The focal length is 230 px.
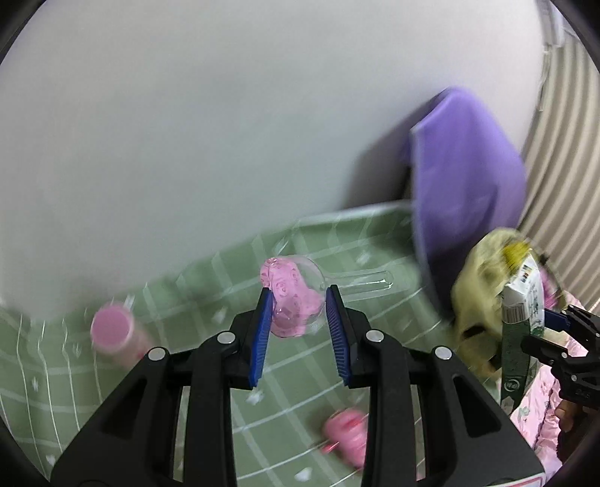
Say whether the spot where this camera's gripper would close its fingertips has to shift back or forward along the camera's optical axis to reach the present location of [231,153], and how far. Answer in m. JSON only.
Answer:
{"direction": "forward", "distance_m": 0.036}

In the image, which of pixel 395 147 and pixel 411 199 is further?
pixel 411 199

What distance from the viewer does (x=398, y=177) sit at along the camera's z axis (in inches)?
11.55

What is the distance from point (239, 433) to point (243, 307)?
0.441ft

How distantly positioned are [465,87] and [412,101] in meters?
0.168

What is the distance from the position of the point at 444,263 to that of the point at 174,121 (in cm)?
37.9

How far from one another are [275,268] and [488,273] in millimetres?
261

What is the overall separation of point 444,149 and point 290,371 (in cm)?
30.7

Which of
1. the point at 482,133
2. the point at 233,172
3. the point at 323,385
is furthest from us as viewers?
the point at 482,133

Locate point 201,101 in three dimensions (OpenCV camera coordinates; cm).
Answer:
(-6.7, -9.7, 12.6)

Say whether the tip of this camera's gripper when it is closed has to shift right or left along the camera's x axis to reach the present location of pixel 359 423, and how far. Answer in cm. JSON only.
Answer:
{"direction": "right", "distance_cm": 5.2}

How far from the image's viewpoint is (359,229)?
0.896ft

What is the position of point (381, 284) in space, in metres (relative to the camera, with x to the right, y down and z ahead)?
(0.093, 0.047, 0.247)

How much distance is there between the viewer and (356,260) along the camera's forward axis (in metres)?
0.263

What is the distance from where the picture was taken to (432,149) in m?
0.213

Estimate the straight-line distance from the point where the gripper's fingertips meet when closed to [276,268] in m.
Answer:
0.027

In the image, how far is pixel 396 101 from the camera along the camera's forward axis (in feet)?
0.677

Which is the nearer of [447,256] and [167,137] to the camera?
[167,137]

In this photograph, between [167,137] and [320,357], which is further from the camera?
[320,357]

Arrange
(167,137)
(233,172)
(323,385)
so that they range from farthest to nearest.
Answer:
(323,385) > (233,172) > (167,137)

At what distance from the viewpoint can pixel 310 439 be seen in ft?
0.513

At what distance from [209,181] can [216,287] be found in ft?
0.372

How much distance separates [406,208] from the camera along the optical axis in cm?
27.2

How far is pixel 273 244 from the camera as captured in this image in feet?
0.787

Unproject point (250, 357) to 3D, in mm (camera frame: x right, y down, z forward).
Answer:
(-17, 39, 70)

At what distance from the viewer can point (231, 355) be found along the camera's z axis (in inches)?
2.77

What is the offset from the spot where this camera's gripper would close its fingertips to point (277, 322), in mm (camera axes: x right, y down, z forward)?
(-13, 13, 1)
